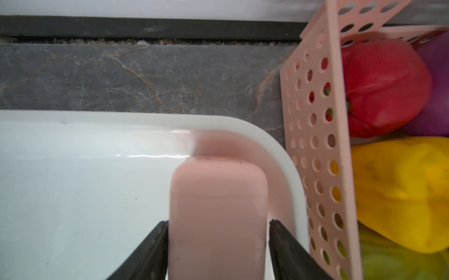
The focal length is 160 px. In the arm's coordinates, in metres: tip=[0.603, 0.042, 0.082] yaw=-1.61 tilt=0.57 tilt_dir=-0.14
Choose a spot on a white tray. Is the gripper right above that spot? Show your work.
White tray: at (88, 166)
Where the gripper would land: (220, 228)
Error right in the image ≈ -0.122 m
Error up in the image ≈ 0.030 m
Image right, in the arm's axes = (cos(yaw), sin(yaw)) = (cos(-1.61), sin(-1.61)) = (-0.039, -0.999)
Image up, in the arm's axes = (-sin(yaw), cos(yaw)) = (0.999, -0.039)
Move = error right × image right + error up × image up = -0.122 × (-0.039, -0.999) + 0.030 × (0.999, -0.039) = (0.035, 0.121) m
Goal = tip + move = (0.603, 0.042) + (0.035, 0.121) = (0.638, 0.163) m
Length of the move = √(0.035² + 0.121²) = 0.126 m
Lined up (within 0.02 m)? 0.126 ≥ 0.02, so no
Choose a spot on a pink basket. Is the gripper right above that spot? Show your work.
Pink basket: at (346, 22)
Where the gripper would land: (220, 228)
Error right in the image ≈ 0.088 m
Error up in the image ≈ 0.129 m
Image right, in the arm's axes = (cos(yaw), sin(yaw)) = (cos(-1.61), sin(-1.61)) = (-0.039, -0.999)
Image up, in the arm's axes = (-sin(yaw), cos(yaw)) = (0.999, -0.039)
Move = error right × image right + error up × image up = 0.088 × (-0.039, -0.999) + 0.129 × (0.999, -0.039) = (0.125, -0.093) m
Goal = tip + move = (0.603, 0.042) + (0.125, -0.093) = (0.728, -0.051) m
Length of the move = √(0.125² + (-0.093)²) = 0.156 m
Lined up (within 0.02 m)? 0.156 ≥ 0.02, so no
